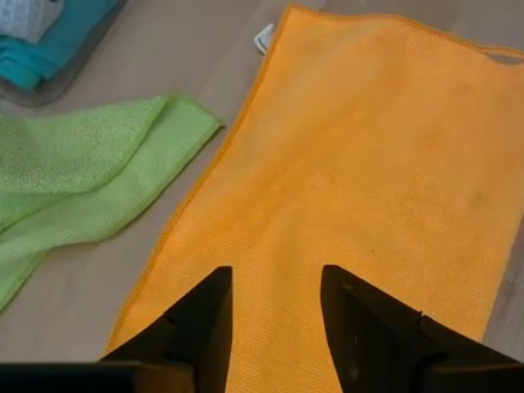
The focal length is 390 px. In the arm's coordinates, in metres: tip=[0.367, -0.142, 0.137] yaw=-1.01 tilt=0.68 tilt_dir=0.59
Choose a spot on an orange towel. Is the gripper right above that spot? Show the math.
Orange towel: at (376, 180)
Going straight down, the gripper lands at: (259, 324)
Offset right in the picture ≈ 0.081 m
Offset up in the picture ≈ 0.093 m
Picture right, in the arm's axes = (cos(yaw), sin(yaw)) = (cos(-1.01), sin(-1.01)) = (0.532, -0.847)
Picture up, in the arm's axes = (-sin(yaw), cos(yaw)) = (0.847, 0.532)
Move = offset right · picture right + offset up · picture up = 0.081 · (0.532, -0.847) + 0.093 · (0.847, 0.532) = (0.122, -0.019) m
Target = tip + move = (0.367, -0.142) + (0.122, -0.019) = (0.489, -0.161) m
Length of the move = √(0.122² + (-0.019)²) = 0.123 m
Lined up (within 0.02 m)? 0.123 ≥ 0.02, so no
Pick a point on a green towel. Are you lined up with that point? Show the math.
Green towel: at (7, 191)
Going straight down, the gripper lands at: (259, 324)
Offset right in the picture ≈ -0.165 m
Offset up in the picture ≈ 0.083 m
Picture right, in the arm's axes = (cos(yaw), sin(yaw)) = (cos(-1.01), sin(-1.01)) = (0.532, -0.847)
Picture up, in the arm's axes = (-sin(yaw), cos(yaw)) = (0.847, 0.532)
Move = offset right · picture right + offset up · picture up = -0.165 · (0.532, -0.847) + 0.083 · (0.847, 0.532) = (-0.017, 0.184) m
Target = tip + move = (0.367, -0.142) + (-0.017, 0.184) = (0.350, 0.042) m
Length of the move = √((-0.017)² + 0.184²) = 0.185 m
Lined up (within 0.02 m)? 0.185 ≥ 0.02, so no
